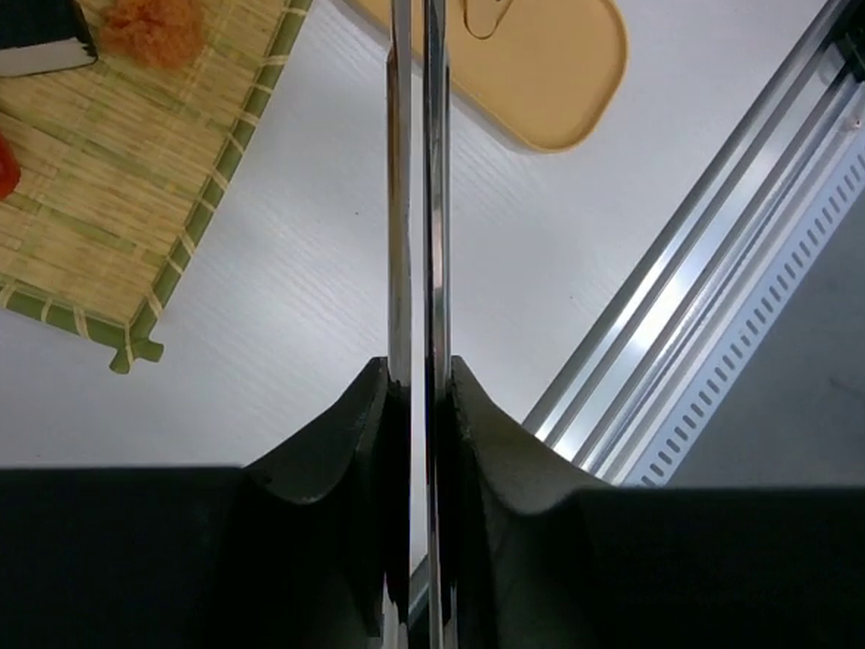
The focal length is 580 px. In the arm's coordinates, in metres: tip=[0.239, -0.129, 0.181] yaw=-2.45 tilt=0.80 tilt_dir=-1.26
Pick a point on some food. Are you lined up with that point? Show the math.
Food: pixel (156, 18)
Spot straight below the gripper: (308, 292)
Offset right in the image ≈ -0.065 m
Offset up in the image ≈ 0.120 m
Image right, in the arm's axes = (cos(yaw), sin(yaw)) = (cos(-2.45), sin(-2.45)) = (-0.770, -0.638)
Image up, in the arm's axes = (-sin(yaw), cos(yaw)) = (0.638, -0.770)
Move = offset right × image right + offset up × image up = -0.065 × (-0.770, -0.638) + 0.120 × (0.638, -0.770) = (0.127, -0.051) m
Target = tip + move = (0.239, -0.129) + (0.127, -0.051) = (0.366, -0.180) m
Distance to move = √(0.127² + (-0.051)²) = 0.137 m
Lined up (within 0.02 m)? 0.137 ≥ 0.02, so no
